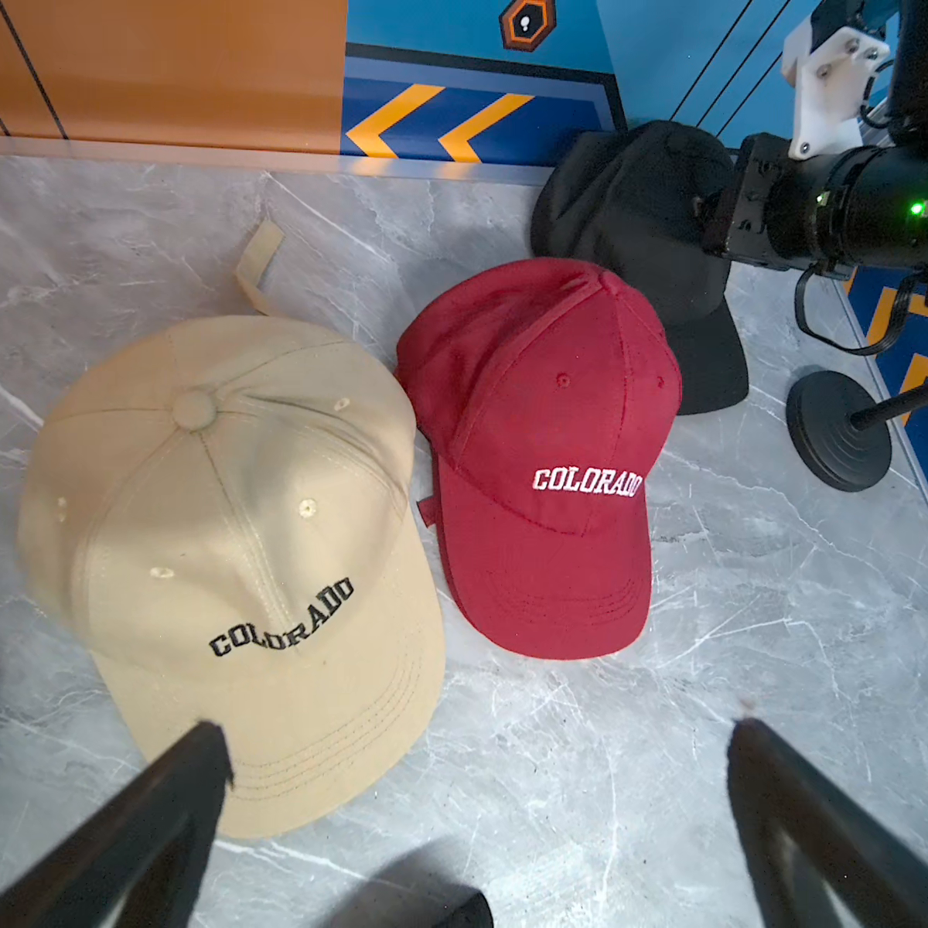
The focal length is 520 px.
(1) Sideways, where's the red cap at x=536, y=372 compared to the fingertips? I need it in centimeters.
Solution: Probably 3.2 cm to the right.
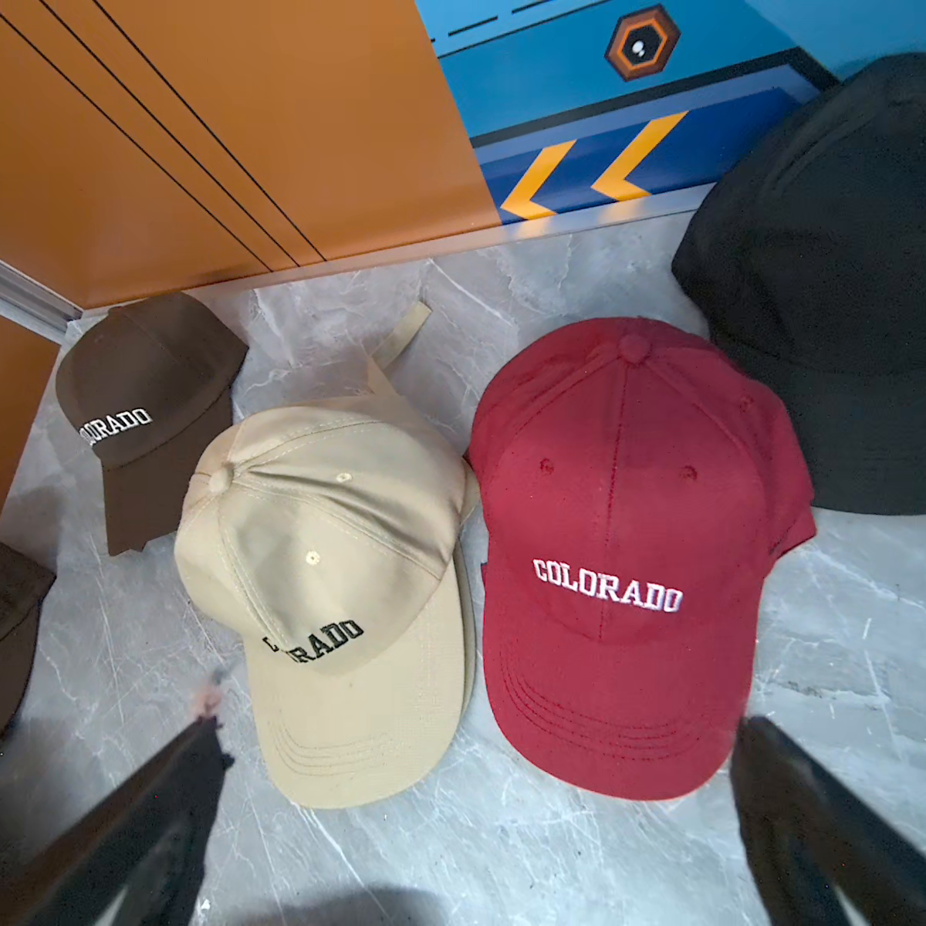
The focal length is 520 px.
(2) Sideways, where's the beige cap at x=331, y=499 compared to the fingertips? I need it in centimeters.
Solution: Probably 9.1 cm to the left.
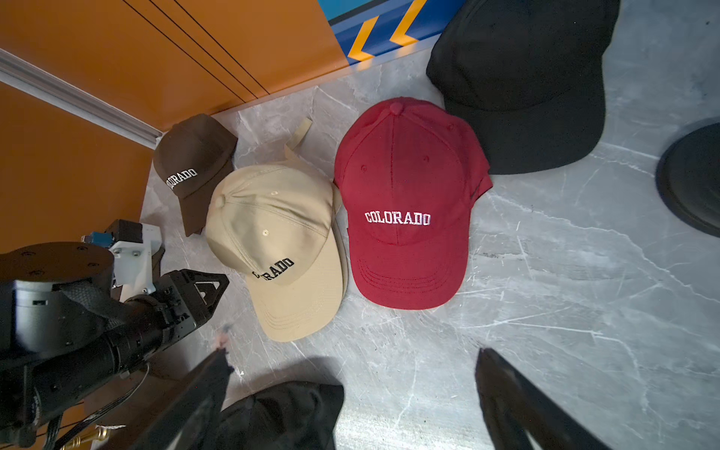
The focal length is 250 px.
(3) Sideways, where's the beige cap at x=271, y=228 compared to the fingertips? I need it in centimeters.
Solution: Probably 11.5 cm to the left.
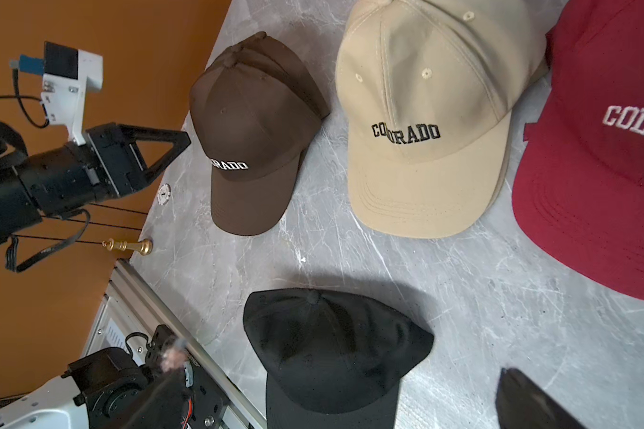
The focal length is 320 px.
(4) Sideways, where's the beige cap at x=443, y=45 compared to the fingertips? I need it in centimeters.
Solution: Probably 8.5 cm to the right.
